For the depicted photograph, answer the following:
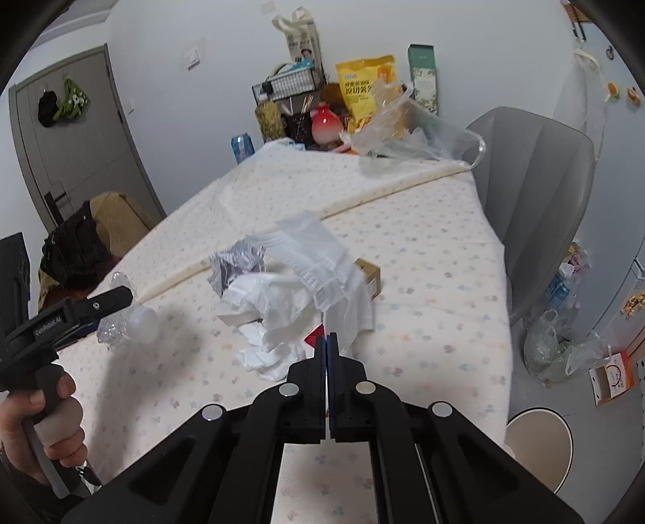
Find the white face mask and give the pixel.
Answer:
[319,258]

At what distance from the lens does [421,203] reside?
1.156ft

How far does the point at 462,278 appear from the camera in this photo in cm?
22.9

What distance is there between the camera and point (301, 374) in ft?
0.295

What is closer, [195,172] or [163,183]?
[195,172]

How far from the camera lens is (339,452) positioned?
13.9 cm

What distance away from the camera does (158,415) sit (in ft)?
0.563

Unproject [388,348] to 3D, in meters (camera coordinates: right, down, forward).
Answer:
(0.054, 0.059, 0.193)

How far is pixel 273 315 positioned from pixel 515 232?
2.292 ft

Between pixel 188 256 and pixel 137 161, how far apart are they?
5.665 ft

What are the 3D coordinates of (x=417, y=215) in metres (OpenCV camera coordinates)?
(0.137, -0.088, 0.329)

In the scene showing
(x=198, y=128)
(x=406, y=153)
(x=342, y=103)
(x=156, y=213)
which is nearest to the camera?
(x=406, y=153)

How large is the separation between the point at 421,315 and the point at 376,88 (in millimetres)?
390

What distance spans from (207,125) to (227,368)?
1.353m

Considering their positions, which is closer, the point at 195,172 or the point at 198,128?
the point at 198,128

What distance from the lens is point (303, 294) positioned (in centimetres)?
17.3

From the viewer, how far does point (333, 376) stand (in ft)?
0.285

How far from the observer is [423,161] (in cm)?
45.8
